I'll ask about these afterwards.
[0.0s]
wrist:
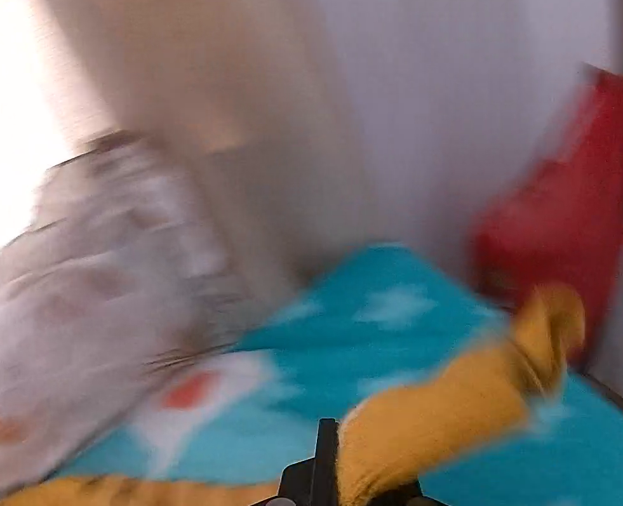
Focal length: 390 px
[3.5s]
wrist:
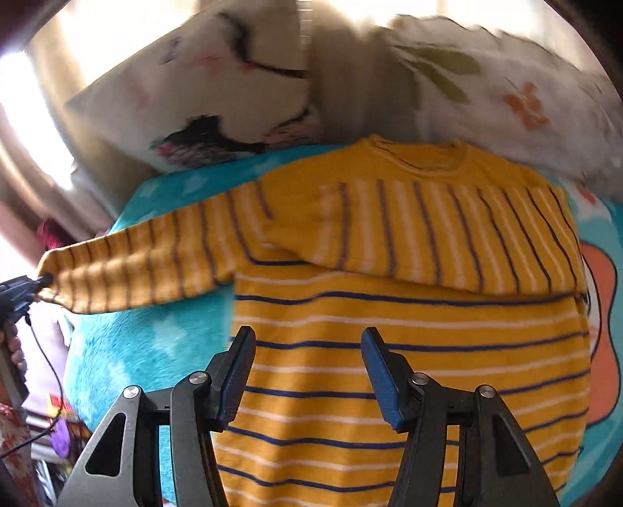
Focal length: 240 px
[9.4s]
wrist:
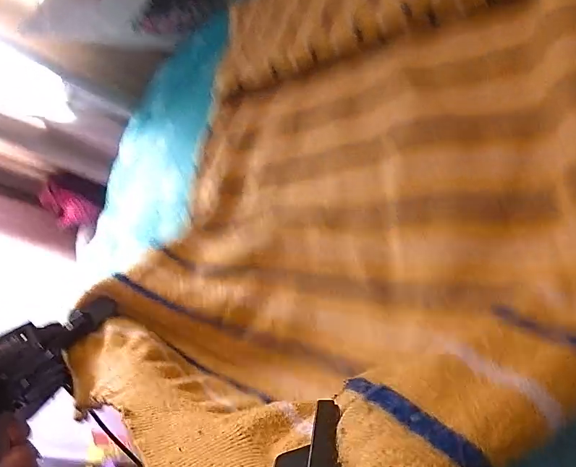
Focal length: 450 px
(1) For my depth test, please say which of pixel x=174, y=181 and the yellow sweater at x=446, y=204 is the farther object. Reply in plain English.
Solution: Pixel x=174, y=181 is deeper.
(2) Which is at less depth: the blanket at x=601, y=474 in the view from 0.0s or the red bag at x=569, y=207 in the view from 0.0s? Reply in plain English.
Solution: the blanket
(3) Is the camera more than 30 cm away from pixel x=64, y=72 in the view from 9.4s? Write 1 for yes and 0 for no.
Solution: 1
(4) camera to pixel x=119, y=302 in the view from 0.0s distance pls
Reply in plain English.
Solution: I'd say 29.1 cm.
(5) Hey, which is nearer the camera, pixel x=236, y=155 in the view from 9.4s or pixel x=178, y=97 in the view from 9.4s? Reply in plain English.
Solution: Pixel x=236, y=155 in the view from 9.4s, by the look of it.
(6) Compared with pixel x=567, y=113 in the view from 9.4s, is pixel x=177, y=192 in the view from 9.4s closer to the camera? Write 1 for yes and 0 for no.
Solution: 0
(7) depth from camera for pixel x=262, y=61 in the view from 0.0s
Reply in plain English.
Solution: Around 33.6 cm.
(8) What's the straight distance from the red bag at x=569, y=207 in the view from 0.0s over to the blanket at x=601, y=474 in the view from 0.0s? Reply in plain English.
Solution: approx 34.2 cm
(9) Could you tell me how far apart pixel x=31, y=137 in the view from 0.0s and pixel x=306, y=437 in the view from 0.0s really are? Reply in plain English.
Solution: About 38.2 cm apart.
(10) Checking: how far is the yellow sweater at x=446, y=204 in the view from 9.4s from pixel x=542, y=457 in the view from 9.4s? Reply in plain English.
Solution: Looks like 11.4 cm.
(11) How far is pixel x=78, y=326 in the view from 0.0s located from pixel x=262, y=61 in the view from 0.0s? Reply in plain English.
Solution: 28.2 cm
